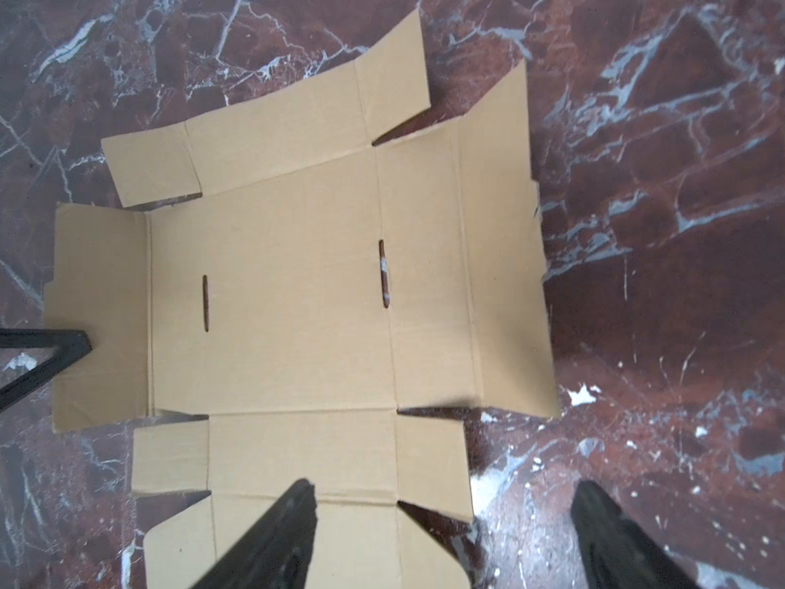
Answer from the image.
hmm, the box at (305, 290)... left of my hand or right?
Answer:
Left.
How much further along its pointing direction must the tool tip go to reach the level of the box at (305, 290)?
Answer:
0.143 meters.
